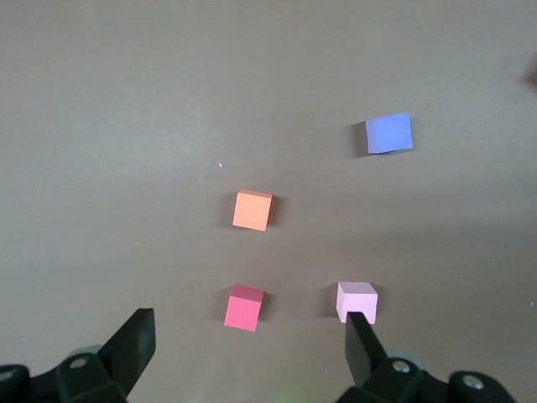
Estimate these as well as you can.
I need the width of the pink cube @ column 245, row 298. About 6 cm across.
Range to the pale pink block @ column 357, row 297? 59 cm from the camera.
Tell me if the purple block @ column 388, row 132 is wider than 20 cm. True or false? false
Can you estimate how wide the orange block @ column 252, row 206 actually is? 6 cm or so.
